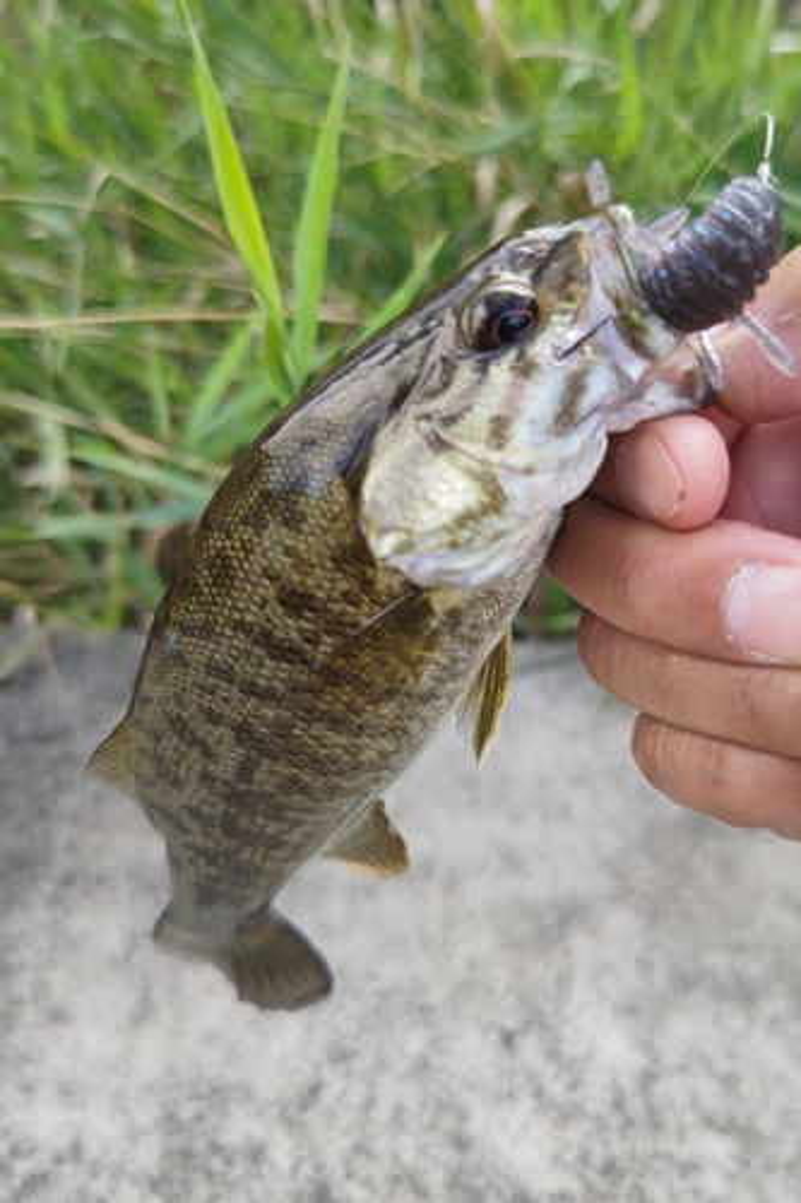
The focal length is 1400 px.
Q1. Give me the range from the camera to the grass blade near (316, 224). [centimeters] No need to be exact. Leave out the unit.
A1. 38

